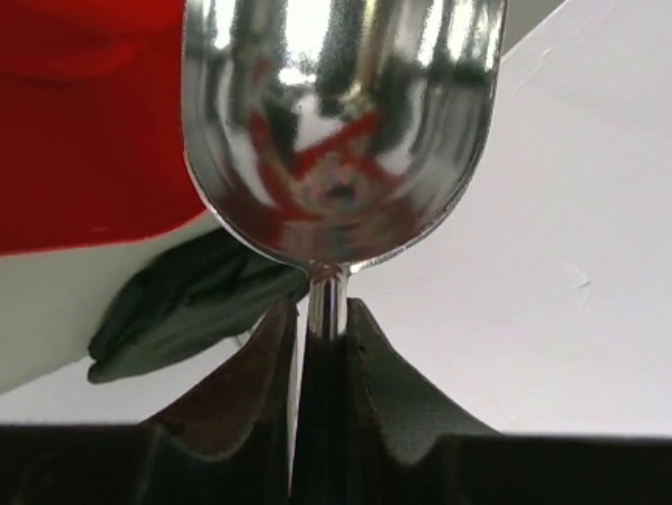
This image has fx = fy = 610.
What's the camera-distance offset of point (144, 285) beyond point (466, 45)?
About 0.332 m further away.
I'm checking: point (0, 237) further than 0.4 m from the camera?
Nope.
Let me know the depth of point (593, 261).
It's about 0.442 m away.
